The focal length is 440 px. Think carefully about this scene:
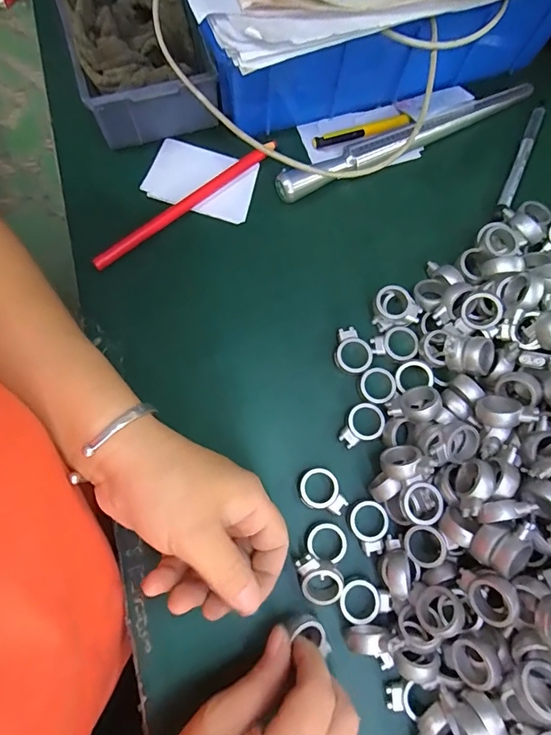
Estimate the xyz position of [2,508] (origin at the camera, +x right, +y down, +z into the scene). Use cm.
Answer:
(-11.7, 6.0, 18.9)

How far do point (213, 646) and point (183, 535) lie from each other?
0.388ft

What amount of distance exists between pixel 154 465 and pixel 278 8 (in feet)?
0.834

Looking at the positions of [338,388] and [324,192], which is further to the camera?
[324,192]

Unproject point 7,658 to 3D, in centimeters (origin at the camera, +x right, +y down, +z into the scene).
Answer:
(-11.1, 12.1, 18.2)

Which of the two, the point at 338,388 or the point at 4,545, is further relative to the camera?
the point at 338,388

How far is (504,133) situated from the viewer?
36.7 cm

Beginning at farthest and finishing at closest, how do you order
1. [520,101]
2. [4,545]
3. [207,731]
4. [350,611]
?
[520,101]
[350,611]
[207,731]
[4,545]

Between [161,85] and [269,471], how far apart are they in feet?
0.896

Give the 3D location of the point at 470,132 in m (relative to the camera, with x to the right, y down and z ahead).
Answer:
(0.163, -0.197, 0.369)

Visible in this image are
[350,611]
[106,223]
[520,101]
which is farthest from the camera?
[520,101]

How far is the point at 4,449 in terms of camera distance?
0.191 m

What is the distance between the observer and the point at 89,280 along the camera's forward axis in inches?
12.66

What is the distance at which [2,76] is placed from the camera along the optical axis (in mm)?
1367

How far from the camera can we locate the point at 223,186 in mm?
345

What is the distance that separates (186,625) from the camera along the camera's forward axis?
0.915ft

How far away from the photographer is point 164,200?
0.343 meters

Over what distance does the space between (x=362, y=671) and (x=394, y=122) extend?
0.398 meters

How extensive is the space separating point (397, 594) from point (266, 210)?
0.282 m

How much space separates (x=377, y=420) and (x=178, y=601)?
16.5 centimetres

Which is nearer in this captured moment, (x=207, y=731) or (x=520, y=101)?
(x=207, y=731)

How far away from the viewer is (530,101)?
368 millimetres

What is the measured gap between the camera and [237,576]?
0.717 ft
